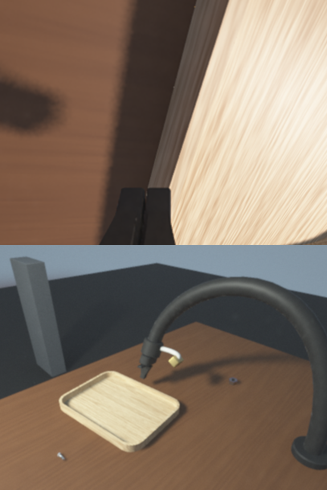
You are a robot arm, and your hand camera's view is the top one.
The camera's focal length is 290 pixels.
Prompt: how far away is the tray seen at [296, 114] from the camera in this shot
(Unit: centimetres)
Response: 15.7 cm.

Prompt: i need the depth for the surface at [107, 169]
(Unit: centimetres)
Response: 14.7 cm.

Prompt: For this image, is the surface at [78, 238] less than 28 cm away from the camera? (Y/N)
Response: Y.

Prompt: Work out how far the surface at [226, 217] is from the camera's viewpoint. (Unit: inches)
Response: 8.0 in.

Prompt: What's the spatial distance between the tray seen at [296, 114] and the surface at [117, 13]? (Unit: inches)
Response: 4.4 in.

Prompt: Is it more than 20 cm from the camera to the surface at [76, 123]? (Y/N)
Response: N.

